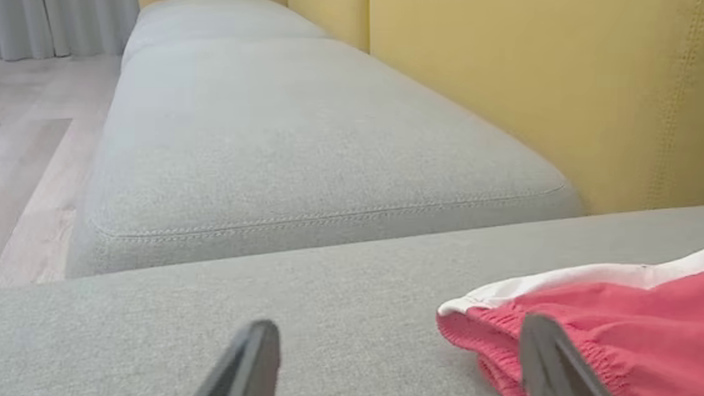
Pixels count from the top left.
<question>Range to the spot at pixel <179, 68>?
1) 116.7 centimeters
2) 65.3 centimeters
3) 36.6 centimeters</question>
<answer>1</answer>
<question>Find the depth of the spot at pixel <634, 136>.
1) 67.9 centimeters
2) 97.3 centimeters</question>
<answer>1</answer>
<question>I want to know how far the spot at pixel <482, 346> is from the camera.
1) 4.7 centimeters
2) 27.1 centimeters
3) 15.1 centimeters
4) 8.4 centimeters</question>
<answer>2</answer>
<question>How far off is the spot at pixel <552, 264> from whoever took this picture?
1) 112.1 centimeters
2) 67.1 centimeters
3) 40.2 centimeters
4) 187.2 centimeters</question>
<answer>3</answer>
